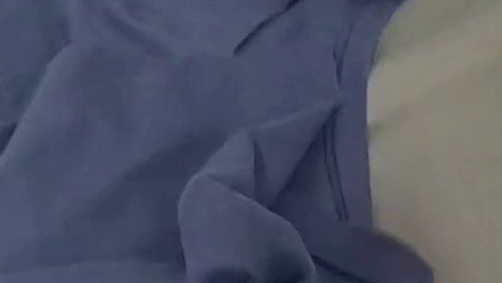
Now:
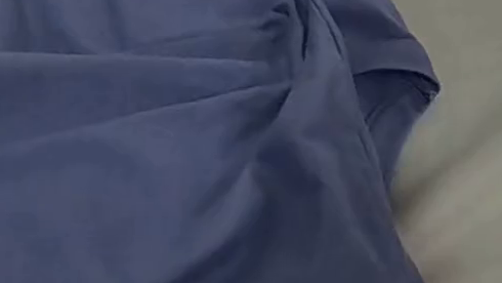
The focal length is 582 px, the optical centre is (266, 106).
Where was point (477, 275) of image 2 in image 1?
[445, 109]
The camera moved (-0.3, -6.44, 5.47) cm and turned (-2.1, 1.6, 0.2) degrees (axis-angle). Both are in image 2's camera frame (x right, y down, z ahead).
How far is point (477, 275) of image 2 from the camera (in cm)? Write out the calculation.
Same point in image 1: (445, 109)
Lens distortion: too large to triangulate
Depth ~ 18.2 cm
